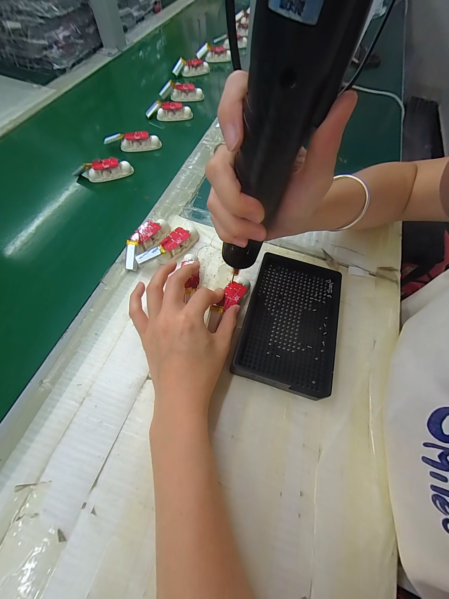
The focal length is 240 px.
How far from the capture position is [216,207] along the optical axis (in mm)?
164

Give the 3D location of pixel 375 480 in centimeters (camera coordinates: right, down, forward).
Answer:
(13.0, 15.5, 20.5)

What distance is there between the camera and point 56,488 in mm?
188

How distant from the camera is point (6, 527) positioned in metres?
0.176

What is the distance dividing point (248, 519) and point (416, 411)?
158mm

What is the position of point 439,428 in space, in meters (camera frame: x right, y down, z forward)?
(0.149, 0.090, 0.166)

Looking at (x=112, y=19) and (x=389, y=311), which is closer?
(x=389, y=311)

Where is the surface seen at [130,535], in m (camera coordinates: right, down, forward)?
(-0.071, 0.179, 0.180)

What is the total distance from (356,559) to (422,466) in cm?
9.5

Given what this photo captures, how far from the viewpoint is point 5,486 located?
187 millimetres

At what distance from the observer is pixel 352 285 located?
11.53 inches

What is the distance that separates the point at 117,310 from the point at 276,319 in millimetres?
172

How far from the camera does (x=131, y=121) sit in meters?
0.735

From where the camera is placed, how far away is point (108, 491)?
189 millimetres

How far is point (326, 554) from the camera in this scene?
18.3cm

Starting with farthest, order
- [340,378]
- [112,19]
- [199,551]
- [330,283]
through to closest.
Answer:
1. [112,19]
2. [330,283]
3. [340,378]
4. [199,551]

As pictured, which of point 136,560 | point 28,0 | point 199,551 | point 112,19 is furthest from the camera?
point 112,19

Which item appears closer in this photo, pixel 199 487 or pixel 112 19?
pixel 199 487

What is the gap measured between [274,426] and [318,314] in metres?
0.121

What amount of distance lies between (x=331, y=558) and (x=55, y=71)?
2.813 ft

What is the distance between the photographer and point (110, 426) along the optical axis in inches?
8.27

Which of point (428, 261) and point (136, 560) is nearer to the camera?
point (136, 560)

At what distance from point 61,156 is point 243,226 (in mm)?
873
